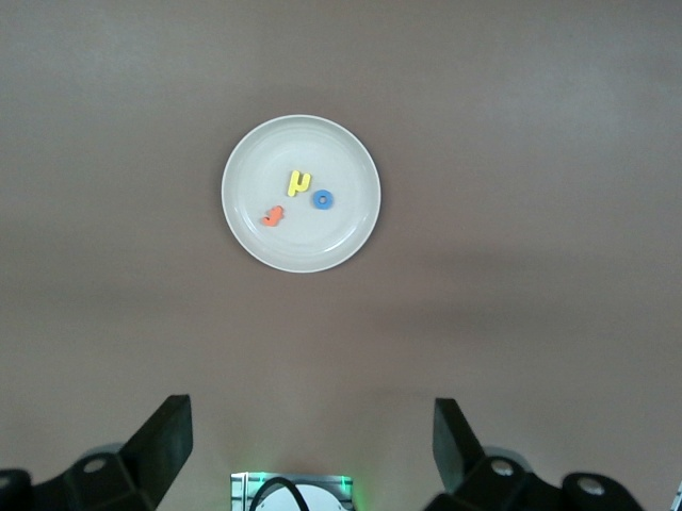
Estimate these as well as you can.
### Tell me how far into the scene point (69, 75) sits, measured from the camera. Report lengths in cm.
48.7 centimetres.

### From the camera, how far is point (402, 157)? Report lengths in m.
0.532 metres.

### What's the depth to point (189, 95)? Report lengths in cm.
50.0 centimetres.

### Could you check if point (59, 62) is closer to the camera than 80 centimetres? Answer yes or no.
Yes.

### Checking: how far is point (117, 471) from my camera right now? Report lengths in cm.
10.5 centimetres.

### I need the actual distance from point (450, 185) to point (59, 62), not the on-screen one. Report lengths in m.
0.500 metres.

